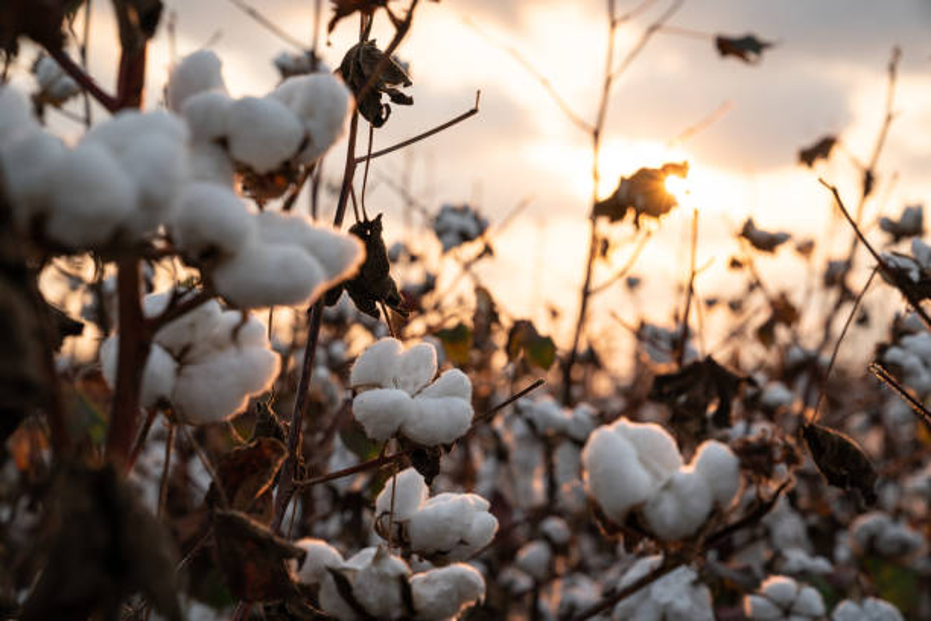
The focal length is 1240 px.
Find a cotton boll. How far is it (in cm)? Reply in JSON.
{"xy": [268, 277], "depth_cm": 55.2}
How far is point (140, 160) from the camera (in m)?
0.52
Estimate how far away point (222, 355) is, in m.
0.65
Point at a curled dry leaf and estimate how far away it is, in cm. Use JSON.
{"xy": [371, 274], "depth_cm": 81.3}
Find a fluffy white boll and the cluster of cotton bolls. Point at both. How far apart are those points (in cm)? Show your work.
Fluffy white boll: at (262, 133), depth ≈ 57.6 cm
Cluster of cotton bolls: at (201, 361), depth ≈ 64.7 cm
Gap in the image plane ≈ 11.7 cm
Depth gap = 64.7 - 57.6 = 7.1 cm
Total distance = √(gap in the image plane² + depth gap²) = √(11.7² + 7.1²) = 13.7 cm
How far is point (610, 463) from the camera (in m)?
0.65
